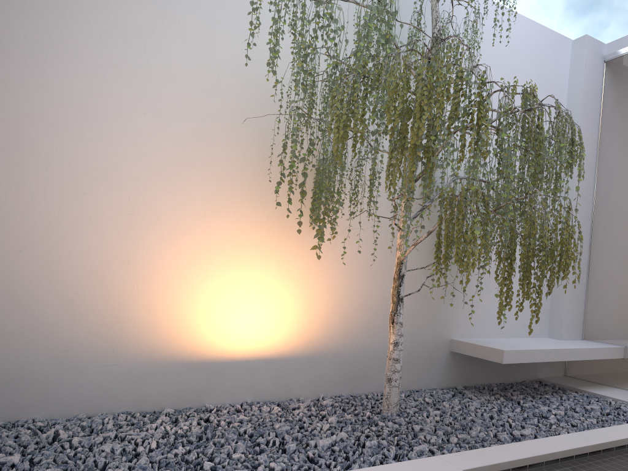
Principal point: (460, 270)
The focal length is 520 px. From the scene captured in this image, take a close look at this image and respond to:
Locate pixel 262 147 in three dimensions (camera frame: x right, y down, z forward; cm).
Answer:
(-133, -82, 343)

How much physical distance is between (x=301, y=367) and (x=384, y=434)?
1.03m

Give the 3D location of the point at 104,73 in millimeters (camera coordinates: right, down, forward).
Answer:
(-2026, -1110, 2915)

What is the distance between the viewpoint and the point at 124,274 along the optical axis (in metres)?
3.00

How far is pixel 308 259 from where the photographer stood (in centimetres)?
363

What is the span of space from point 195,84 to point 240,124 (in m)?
0.33

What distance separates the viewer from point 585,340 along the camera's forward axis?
5.05 m

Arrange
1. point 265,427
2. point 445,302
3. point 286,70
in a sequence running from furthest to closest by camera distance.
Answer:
point 445,302, point 286,70, point 265,427

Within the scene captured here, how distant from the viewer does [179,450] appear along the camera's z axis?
243 cm

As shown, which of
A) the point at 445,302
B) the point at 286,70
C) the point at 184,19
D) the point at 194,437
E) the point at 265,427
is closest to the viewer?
the point at 194,437

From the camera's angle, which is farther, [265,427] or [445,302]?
[445,302]

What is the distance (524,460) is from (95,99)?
309 cm

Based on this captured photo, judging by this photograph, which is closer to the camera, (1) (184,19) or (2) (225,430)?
(2) (225,430)

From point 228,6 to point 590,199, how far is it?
3458 millimetres

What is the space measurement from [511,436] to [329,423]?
1.10m

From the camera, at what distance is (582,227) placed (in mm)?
5033

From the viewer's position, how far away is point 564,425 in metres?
3.35

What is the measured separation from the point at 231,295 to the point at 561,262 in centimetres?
211

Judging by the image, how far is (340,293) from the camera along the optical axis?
378 centimetres

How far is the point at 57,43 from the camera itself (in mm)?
2791

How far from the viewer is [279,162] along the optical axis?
10.3 ft

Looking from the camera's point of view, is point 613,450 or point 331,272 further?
point 331,272

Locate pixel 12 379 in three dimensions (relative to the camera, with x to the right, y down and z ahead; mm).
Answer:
(-2344, 574, 2718)
